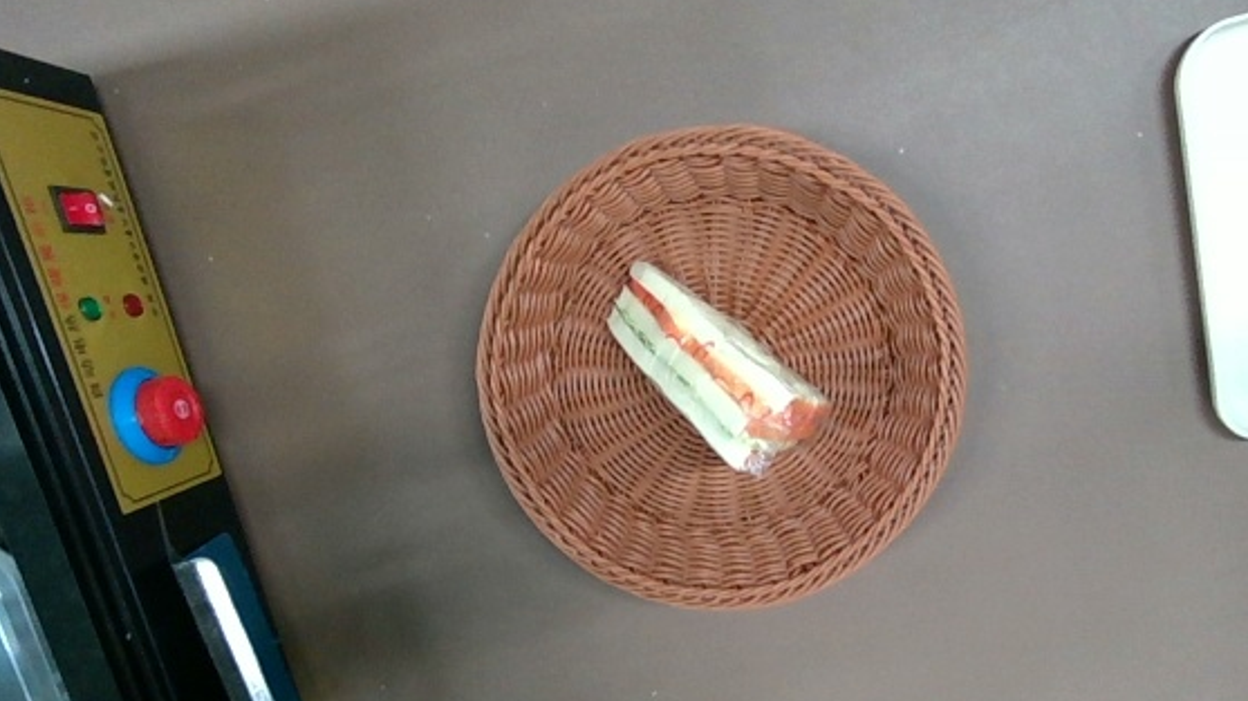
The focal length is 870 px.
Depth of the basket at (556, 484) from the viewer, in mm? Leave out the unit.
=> 558
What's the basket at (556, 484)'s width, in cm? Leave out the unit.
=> 29.4
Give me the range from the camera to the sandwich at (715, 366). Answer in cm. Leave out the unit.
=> 47.3
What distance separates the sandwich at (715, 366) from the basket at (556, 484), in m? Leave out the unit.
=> 0.150
